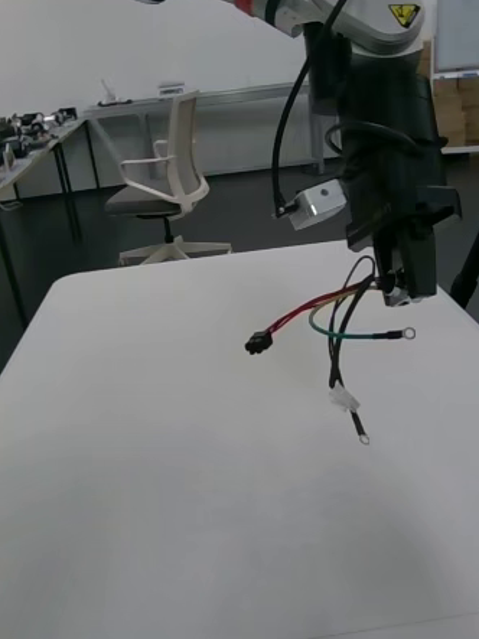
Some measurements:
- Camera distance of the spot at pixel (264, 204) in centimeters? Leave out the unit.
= 411.1
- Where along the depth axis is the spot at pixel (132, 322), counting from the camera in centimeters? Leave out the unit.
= 98.9
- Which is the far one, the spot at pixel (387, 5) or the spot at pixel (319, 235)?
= spot at pixel (319, 235)
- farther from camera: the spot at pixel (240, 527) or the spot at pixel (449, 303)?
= spot at pixel (449, 303)
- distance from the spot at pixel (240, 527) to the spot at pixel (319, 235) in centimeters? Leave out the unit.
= 307.0
